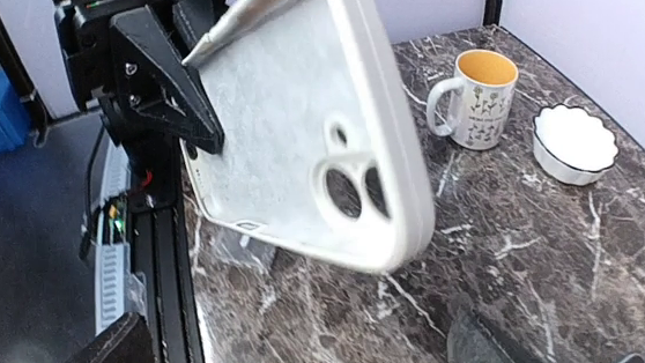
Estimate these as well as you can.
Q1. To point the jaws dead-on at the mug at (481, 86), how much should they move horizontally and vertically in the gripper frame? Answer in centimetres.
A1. 22.3 to the right / 5.2 down

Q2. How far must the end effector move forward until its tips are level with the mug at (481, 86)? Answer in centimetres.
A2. 37.5

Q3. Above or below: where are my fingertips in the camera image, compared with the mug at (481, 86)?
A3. below

